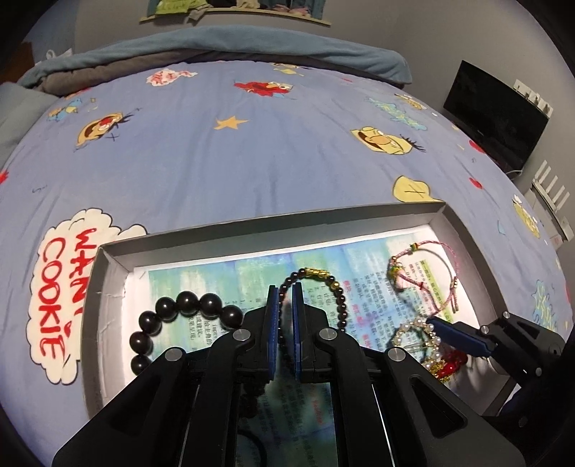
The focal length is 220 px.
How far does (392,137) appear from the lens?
13.22 inches

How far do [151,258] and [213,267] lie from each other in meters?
0.044

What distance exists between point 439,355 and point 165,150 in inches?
13.45

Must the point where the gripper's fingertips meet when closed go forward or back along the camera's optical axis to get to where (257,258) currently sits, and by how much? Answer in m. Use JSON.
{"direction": "forward", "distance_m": 0.022}

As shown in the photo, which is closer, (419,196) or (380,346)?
(380,346)

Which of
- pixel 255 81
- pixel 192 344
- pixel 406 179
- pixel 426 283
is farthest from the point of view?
pixel 255 81

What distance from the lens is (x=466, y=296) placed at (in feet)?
0.503

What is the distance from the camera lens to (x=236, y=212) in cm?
17.9

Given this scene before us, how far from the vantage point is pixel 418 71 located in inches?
47.59

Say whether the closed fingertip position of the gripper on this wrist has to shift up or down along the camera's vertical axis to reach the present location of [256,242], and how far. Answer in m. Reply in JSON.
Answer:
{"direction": "up", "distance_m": 0.031}

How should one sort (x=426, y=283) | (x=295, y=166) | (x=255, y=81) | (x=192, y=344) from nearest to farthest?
(x=192, y=344) → (x=426, y=283) → (x=295, y=166) → (x=255, y=81)

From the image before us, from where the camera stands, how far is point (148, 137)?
0.236 m

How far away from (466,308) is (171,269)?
248 mm

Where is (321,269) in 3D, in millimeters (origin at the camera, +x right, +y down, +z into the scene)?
(24, 23, 155)

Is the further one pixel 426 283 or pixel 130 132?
pixel 130 132

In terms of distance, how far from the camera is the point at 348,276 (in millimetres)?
155

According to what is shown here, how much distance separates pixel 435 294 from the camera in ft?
0.505

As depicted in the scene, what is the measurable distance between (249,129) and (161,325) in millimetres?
257

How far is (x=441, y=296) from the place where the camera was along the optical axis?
0.153 metres

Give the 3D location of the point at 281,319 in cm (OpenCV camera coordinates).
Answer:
(-0.4, 5.2, 13.3)

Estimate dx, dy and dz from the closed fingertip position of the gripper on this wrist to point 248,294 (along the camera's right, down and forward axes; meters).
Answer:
(-0.025, 0.002, 0.007)

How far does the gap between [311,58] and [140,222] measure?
874mm

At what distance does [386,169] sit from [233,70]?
0.538 m

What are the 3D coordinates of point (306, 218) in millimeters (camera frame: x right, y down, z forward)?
(12, -12, 144)

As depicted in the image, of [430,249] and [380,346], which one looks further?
[430,249]

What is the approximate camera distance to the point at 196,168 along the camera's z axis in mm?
208

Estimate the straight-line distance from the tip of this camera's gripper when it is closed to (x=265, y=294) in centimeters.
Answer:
1.7
